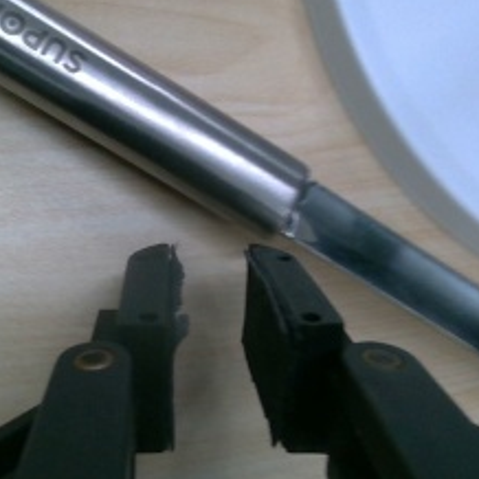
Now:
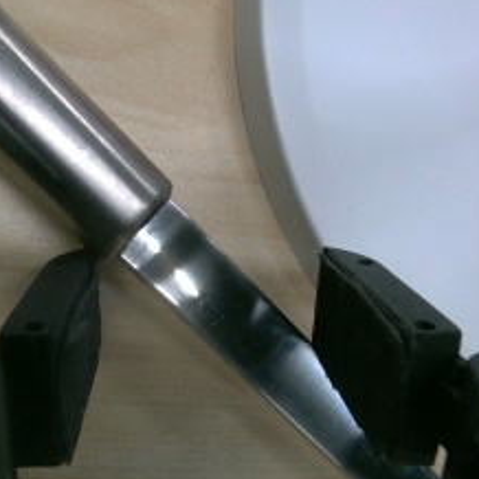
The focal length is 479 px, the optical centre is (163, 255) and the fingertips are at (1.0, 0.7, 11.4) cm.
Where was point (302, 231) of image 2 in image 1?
[417, 177]
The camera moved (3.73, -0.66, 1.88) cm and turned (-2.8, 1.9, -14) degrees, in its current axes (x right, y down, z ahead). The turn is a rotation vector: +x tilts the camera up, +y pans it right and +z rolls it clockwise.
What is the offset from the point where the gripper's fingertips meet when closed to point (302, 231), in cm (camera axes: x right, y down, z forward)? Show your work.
Match in image 1: (417, 177)
Lens distortion: small
Without the rotation = (417, 177) rotated by (2.8, -1.9, 14) degrees = (412, 216)
Disparity in x = 412 - 302 = 110 px
Pixels from centre = 412 - 163 = 249 px
Depth = (focal length * move right - pixels from centre * move ahead) / disparity = (479 * 3.73 - 249 * 1.88) / 110 = (1786.67 - 468.12) / 110 = 1318.55 / 110 = 12.0 cm
Right of the camera = (x - centre x) * depth / focal length = (302 - 163) * 12.0 / 479 = 3.5 cm
Down from the camera = (y - centre y) * depth / focal length = (231 - 255) * 12.0 / 479 = -0.6 cm
From the fingertips = (right, down, depth) - fingertips = (3.5, -0.6, 12.0) - (1.0, 0.7, 11.4) = (2.5, -1.3, 0.6) cm
Between the fingers? maybe
